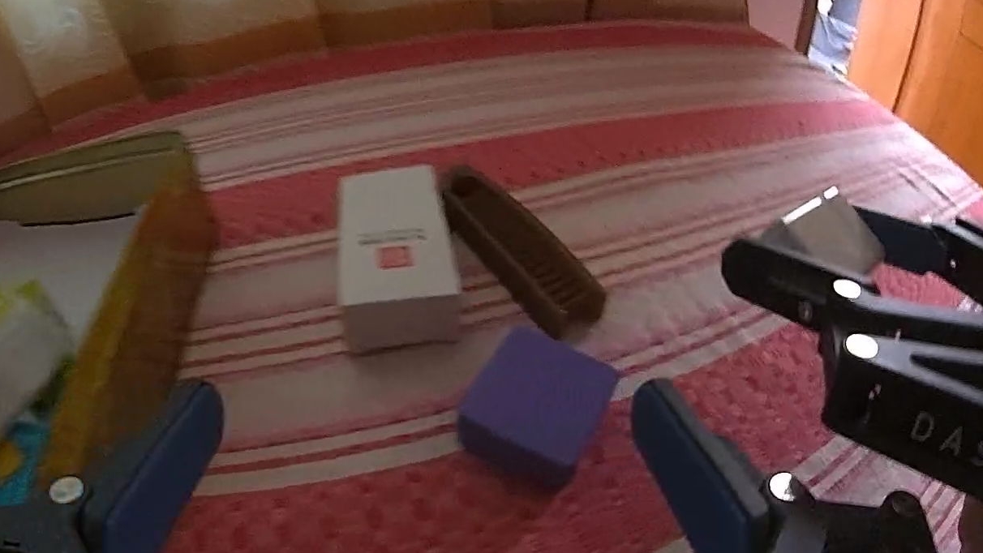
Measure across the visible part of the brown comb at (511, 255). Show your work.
True size ≈ 2.9 cm
Endpoints: (492, 274), (544, 225)
Size in pixels = √((544 − 492)² + (274 − 225)²) = 71 px
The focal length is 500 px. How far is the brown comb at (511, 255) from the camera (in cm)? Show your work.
Depth = focal length × true size ÷ size in pixels = 500 × 2.9 ÷ 71 = 20.4 cm
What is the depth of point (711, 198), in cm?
23.2
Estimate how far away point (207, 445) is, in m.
0.095
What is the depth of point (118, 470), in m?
0.068
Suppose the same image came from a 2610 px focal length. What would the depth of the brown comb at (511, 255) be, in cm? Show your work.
Depth = focal length × true size ÷ size in pixels = 2610 × 2.9 ÷ 71 = 106.6 cm
